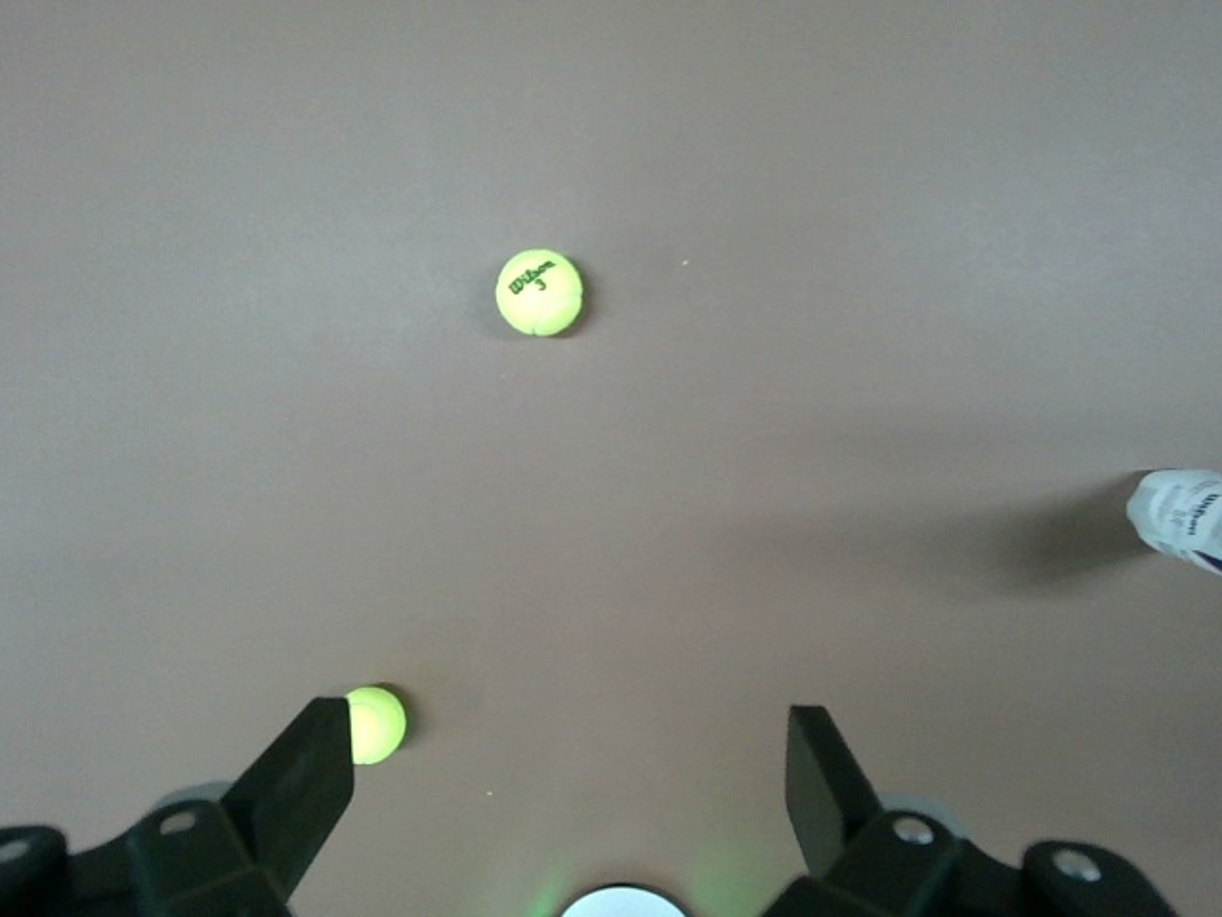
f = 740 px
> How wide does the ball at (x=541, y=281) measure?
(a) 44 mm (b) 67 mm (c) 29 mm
b
